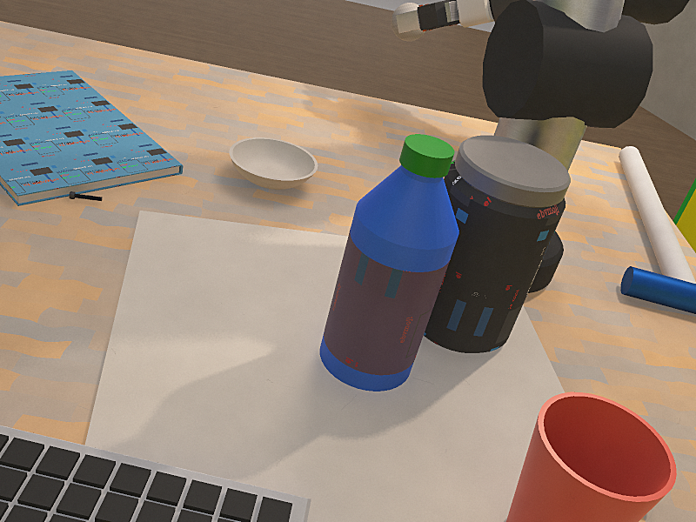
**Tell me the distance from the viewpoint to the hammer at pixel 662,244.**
733mm.

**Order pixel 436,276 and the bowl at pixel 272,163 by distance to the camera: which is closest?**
Pixel 436,276.

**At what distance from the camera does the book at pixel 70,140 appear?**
673mm.

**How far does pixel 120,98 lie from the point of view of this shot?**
789mm.

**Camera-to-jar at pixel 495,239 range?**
493mm.

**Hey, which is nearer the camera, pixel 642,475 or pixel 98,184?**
Pixel 642,475.

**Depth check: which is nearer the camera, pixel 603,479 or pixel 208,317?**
Pixel 603,479.

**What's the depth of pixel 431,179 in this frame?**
434mm.

